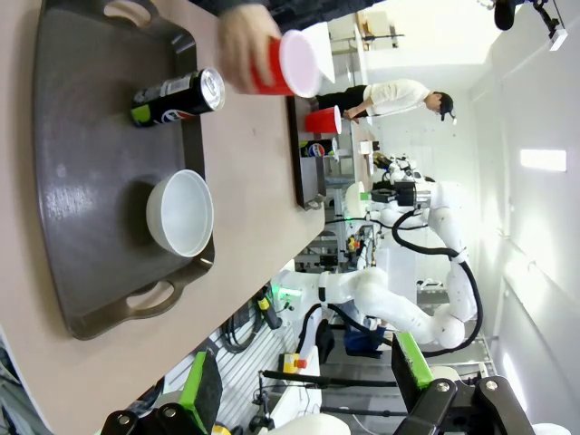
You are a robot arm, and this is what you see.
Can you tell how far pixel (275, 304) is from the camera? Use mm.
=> Somewhere near 1166 millimetres.
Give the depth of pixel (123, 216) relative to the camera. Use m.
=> The camera is 0.39 metres from pixel (123, 216).
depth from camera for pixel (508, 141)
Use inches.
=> It's 129 inches away.
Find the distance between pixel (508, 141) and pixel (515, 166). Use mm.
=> Estimated: 349 millimetres.
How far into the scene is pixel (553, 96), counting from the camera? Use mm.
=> That's 2091 millimetres.
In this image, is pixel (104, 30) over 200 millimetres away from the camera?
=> Yes.
